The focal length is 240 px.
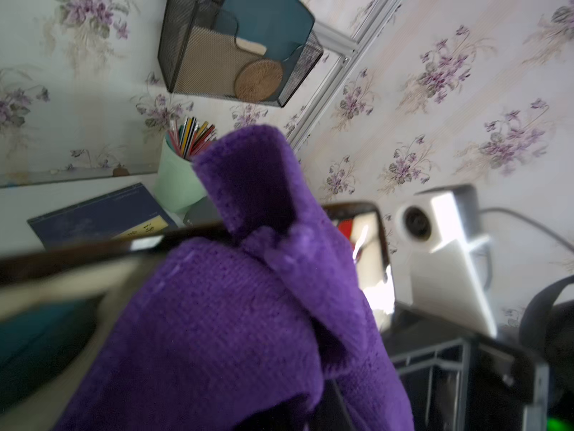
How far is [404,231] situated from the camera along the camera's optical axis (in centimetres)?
15.8

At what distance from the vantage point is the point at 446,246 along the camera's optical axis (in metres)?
0.14

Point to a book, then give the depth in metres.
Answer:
(101, 218), 0.471 metres

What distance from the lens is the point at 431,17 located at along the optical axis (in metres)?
0.53

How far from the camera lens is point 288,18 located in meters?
0.41

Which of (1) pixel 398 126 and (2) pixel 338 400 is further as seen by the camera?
(1) pixel 398 126

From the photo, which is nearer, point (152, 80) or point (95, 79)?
point (95, 79)

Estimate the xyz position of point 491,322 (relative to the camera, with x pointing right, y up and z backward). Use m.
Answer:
(0.119, -0.058, -0.135)

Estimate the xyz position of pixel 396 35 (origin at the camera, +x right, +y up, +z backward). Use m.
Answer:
(0.279, 0.427, -0.591)

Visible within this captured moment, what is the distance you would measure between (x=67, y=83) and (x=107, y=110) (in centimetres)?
6.8

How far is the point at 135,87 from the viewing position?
459mm

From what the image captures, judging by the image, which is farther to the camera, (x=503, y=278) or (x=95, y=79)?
(x=503, y=278)

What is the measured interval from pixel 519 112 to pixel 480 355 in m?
0.57

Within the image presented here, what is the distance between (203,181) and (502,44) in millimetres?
682

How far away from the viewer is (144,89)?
47.2 centimetres

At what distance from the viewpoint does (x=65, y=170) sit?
19.95 inches

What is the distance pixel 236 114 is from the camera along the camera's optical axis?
64.7 cm

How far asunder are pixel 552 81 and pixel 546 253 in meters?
0.32
